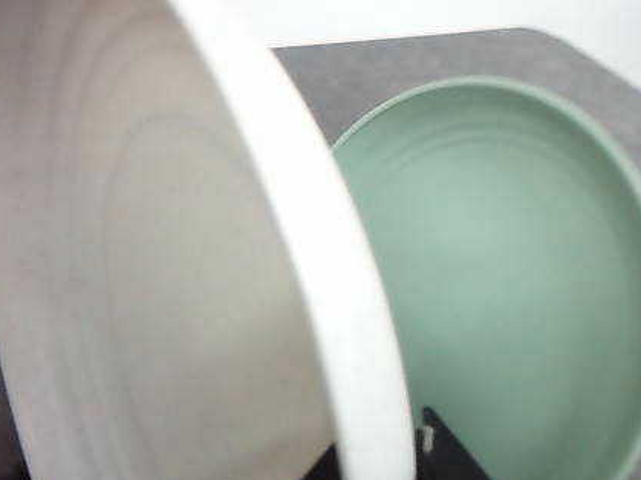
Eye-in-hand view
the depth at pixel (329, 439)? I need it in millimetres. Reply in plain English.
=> Pixel (329, 439) sits 141 mm from the camera.
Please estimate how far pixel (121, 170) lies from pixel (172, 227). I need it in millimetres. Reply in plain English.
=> The Euclidean distance from pixel (121, 170) to pixel (172, 227) measures 26 mm.
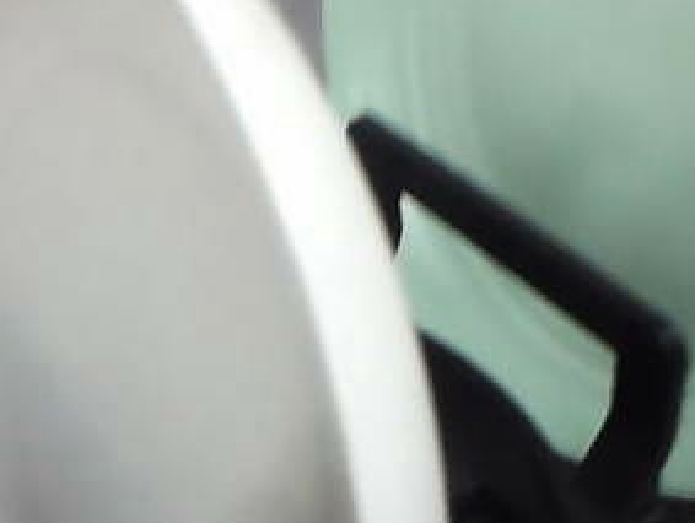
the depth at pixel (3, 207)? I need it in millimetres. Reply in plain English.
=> Pixel (3, 207) sits 227 mm from the camera.
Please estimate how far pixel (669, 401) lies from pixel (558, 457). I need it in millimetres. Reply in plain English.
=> The Euclidean distance from pixel (669, 401) to pixel (558, 457) measures 42 mm.
